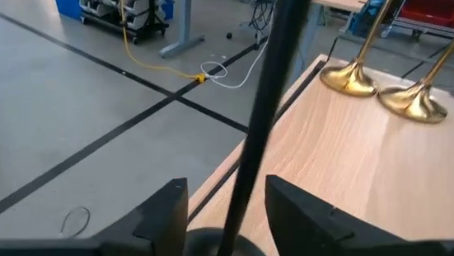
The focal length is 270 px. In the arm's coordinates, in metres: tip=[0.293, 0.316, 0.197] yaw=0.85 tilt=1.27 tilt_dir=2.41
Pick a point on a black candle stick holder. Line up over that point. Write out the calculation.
Black candle stick holder: at (269, 115)
Going straight down, the gripper lands at: (220, 245)
Error right in the image ≈ 0.001 m
Error up in the image ≈ -0.027 m, ignoring height (the point only appears above the landing spot because of the viewpoint)
Image right, in the arm's axes = (cos(yaw), sin(yaw)) = (cos(0.85), sin(0.85)) = (0.660, 0.751)
Image up, in the arm's axes = (-sin(yaw), cos(yaw)) = (-0.751, 0.660)
Move = error right × image right + error up × image up = 0.001 × (0.660, 0.751) + (-0.027) × (-0.751, 0.660) = (0.021, -0.017) m
Target = tip + move = (0.293, 0.316) + (0.021, -0.017) = (0.314, 0.299) m
Length of the move = √(0.021² + (-0.017)²) = 0.027 m
Lined up before moving (within 0.02 m)? 0.027 ≥ 0.02, so no
